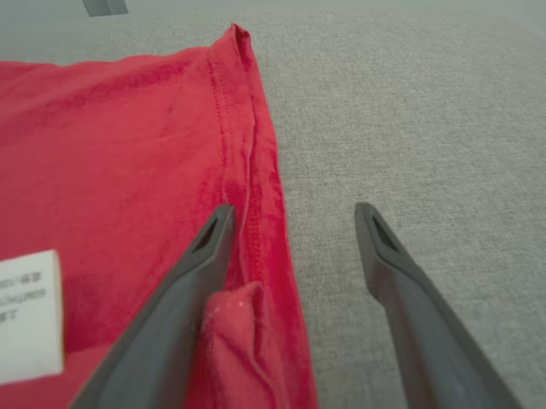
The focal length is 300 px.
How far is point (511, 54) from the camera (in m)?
0.229
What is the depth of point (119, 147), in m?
0.139
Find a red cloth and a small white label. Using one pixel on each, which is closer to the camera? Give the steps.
Red cloth: pixel (80, 159), depth ~ 13.4 cm
Small white label: pixel (10, 334), depth ~ 7.7 cm
Comparison: 7.7 < 13.4
Answer: small white label
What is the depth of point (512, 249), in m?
0.114
